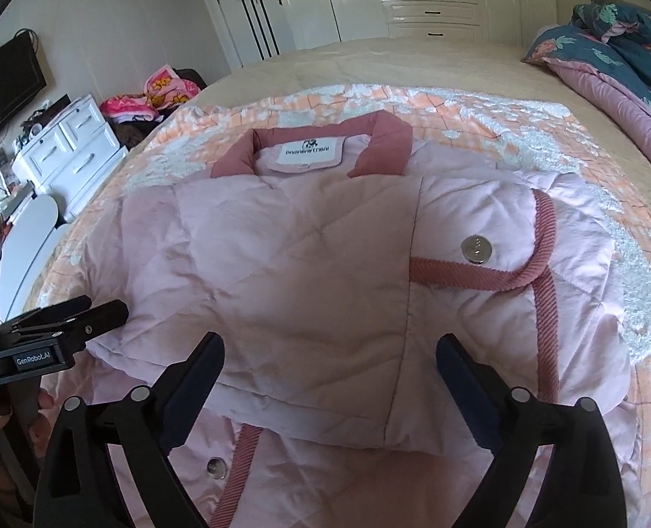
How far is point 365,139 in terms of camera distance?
0.285m

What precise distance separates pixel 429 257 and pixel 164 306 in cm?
14.7

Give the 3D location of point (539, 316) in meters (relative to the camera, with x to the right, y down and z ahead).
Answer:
(0.090, 0.022, 0.089)

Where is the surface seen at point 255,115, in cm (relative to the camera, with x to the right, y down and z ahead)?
(-13.4, -28.3, 46.0)

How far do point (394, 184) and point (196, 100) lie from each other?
1052 mm

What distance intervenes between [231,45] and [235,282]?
3.400 metres

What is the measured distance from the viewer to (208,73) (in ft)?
7.146

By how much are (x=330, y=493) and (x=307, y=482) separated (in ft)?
0.044

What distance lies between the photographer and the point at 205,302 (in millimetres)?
137

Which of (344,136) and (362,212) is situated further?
(344,136)

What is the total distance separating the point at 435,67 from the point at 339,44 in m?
0.778

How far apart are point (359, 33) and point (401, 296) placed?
96.54 inches

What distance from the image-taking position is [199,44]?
1.925m

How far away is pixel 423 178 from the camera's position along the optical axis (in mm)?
148

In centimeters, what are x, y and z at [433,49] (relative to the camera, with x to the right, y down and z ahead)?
(39.9, -79.8, 73.6)

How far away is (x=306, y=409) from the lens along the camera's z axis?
0.355 ft

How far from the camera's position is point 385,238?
0.135m

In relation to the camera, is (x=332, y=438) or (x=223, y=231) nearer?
(x=332, y=438)

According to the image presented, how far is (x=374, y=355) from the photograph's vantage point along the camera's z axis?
0.111 metres

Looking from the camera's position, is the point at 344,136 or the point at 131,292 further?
the point at 344,136

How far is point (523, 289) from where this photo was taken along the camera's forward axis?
9.8 centimetres

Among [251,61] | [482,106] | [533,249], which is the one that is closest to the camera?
[533,249]

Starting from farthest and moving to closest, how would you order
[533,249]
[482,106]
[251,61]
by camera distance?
[251,61]
[482,106]
[533,249]
